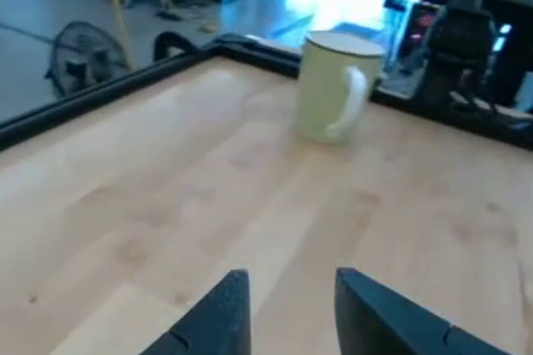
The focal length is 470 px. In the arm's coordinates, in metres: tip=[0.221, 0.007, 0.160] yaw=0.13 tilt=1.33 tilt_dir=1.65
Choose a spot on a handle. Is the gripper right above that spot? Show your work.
Handle: at (356, 80)
Spot straight below the gripper: below the picture
Offset right in the picture ≈ 0.125 m
Offset up in the picture ≈ 0.417 m
Picture right, in the arm's axes = (cos(yaw), sin(yaw)) = (cos(0.13), sin(0.13)) = (0.992, 0.130)
Picture up, in the arm's axes = (-sin(yaw), cos(yaw)) = (-0.130, 0.992)
Move = offset right * picture right + offset up * picture up = 0.125 * (0.992, 0.130) + 0.417 * (-0.130, 0.992) = (0.070, 0.430) m
Goal = tip + move = (0.221, 0.007) + (0.070, 0.430) = (0.291, 0.437) m
Distance to move = sqrt(0.070^2 + 0.430^2) = 0.436 m
Lined up (within 0.02 m)? 0.436 >= 0.02, so no
